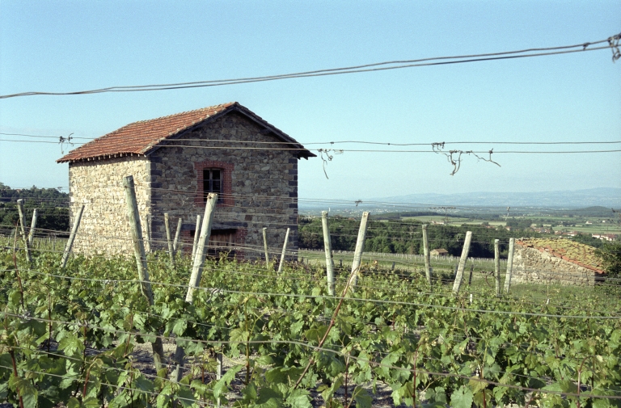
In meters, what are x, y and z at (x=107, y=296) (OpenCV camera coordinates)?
(-1.94, 0.88, 5.48)

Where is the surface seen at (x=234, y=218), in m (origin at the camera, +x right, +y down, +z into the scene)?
(-1.89, 0.36, 14.30)

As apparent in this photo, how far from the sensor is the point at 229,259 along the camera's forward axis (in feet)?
45.5

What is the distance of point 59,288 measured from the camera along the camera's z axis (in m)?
6.29

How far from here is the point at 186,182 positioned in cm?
1374

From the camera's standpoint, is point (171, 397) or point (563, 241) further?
point (563, 241)

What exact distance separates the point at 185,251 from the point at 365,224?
654 centimetres

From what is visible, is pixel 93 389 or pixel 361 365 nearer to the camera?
pixel 93 389

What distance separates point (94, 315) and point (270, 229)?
946 centimetres

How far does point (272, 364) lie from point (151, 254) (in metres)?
7.97

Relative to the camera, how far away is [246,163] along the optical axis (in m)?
14.6

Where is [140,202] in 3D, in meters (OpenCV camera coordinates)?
(-4.05, -0.04, 13.62)

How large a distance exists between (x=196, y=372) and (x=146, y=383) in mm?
329

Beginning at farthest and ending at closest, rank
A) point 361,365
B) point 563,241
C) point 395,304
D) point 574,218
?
point 563,241 > point 574,218 > point 395,304 > point 361,365

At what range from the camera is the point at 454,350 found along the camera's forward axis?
4273 millimetres

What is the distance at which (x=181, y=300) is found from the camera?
498 cm

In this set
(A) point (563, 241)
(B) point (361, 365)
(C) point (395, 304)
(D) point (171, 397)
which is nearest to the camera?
(D) point (171, 397)

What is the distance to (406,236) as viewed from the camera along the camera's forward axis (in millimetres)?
35281

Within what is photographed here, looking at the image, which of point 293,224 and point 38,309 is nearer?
point 38,309

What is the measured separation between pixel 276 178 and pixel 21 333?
11299mm

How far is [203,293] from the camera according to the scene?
17.7 ft

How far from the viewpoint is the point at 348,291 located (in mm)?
6340

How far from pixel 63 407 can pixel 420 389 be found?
3.02m
